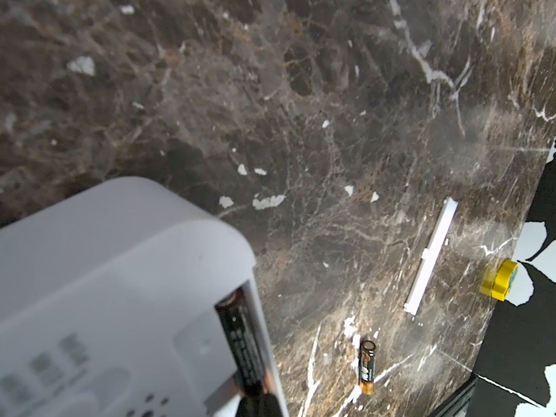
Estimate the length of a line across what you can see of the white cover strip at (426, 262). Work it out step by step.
Physical size ≈ 9.6 cm
Edge pixels: (408, 312), (452, 198)
Size in the image = √((452 - 408)² + (312 - 198)²) = 122 px
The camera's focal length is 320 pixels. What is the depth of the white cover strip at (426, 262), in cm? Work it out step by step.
Distance from the camera = focal length · physical size / size in the image = 320 · 9.6 / 122 = 25.2 cm
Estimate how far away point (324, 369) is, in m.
0.208
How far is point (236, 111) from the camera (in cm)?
11.3
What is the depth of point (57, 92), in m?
0.079
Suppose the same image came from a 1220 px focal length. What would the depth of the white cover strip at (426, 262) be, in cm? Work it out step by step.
Distance from the camera = focal length · physical size / size in the image = 1220 · 9.6 / 122 = 96.0 cm
